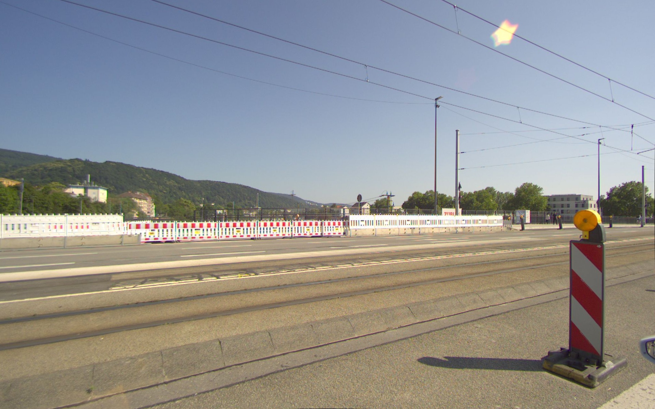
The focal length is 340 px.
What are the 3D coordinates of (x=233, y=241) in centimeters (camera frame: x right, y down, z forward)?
(-479, 167, 1677)

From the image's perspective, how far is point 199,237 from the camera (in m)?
19.7

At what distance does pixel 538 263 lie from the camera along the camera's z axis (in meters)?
8.34

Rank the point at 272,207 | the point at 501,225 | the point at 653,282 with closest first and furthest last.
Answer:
1. the point at 653,282
2. the point at 272,207
3. the point at 501,225

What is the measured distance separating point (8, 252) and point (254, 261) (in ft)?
36.0

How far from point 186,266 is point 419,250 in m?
7.16

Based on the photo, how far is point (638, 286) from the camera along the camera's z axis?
6688 millimetres

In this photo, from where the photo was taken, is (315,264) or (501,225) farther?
(501,225)

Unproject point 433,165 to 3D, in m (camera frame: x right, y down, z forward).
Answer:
(10.07, -3.83, 32.60)

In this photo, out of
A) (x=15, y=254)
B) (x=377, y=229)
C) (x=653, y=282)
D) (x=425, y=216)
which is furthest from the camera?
(x=425, y=216)

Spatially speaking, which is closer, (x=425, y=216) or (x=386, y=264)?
(x=386, y=264)

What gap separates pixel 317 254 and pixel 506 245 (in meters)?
7.27

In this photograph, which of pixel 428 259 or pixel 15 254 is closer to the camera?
pixel 428 259

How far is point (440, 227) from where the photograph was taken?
27.4m

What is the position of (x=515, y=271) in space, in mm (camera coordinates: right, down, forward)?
(3940, 1315, 7111)

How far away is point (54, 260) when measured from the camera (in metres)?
10.2

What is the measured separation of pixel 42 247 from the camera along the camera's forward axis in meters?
14.2

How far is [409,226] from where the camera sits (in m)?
25.5

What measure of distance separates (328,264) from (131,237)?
12729 millimetres

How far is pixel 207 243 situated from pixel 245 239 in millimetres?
2618

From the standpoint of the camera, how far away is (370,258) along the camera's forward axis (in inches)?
360

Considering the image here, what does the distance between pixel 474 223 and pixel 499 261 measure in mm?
22556

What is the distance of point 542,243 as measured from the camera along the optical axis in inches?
532
